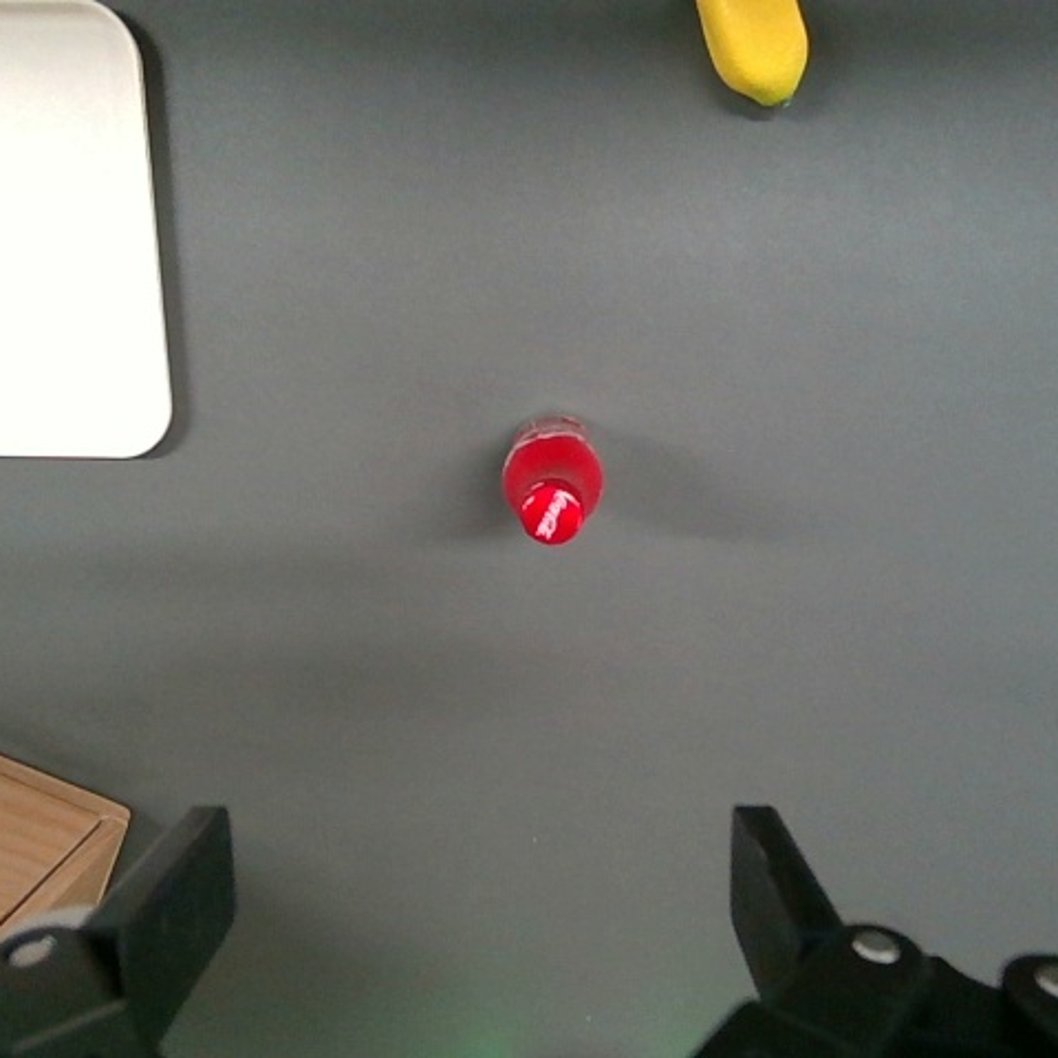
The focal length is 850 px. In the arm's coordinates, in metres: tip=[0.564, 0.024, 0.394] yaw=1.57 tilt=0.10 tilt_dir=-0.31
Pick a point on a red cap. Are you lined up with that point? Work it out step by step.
Red cap: pixel (554, 503)
Going straight down, the gripper lands at: (531, 475)
Error right in the picture ≈ 0.015 m
Error up in the picture ≈ 0.014 m, after correcting for the viewing angle (in raw pixels, the point is below the landing spot)
Picture right, in the arm's axes = (cos(yaw), sin(yaw)) = (cos(1.57), sin(1.57)) = (0.001, 1.000)
Picture up, in the arm's axes = (-sin(yaw), cos(yaw)) = (-1.000, 0.001)
Move = error right × picture right + error up × picture up = 0.015 × (0.001, 1.000) + 0.014 × (-1.000, 0.001) = (-0.014, 0.015) m
New position = tip + move = (0.564, 0.024) + (-0.014, 0.015) = (0.550, 0.039) m
Distance to move = √((-0.014)² + 0.015²) = 0.021 m
Lined up (within 0.02 m)? 0.021 ≥ 0.02, so no
